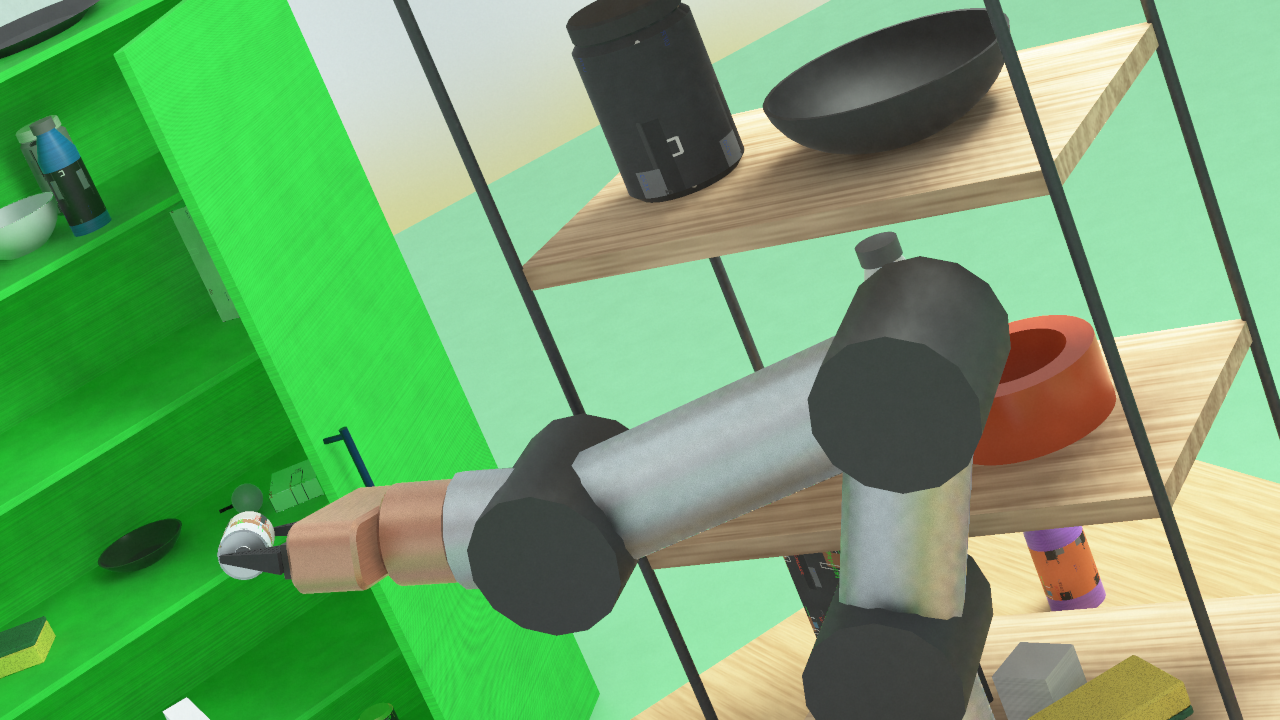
pixel (1038, 708) distance from the battery at pixel (245, 539) (cm) = 55
pixel (1130, 707) z-depth (cm) = 156
farther one between the battery at pixel (245, 539) and the bottle at pixel (1066, 568) = bottle
the block at pixel (1037, 677) depth from viewpoint (cm) = 160
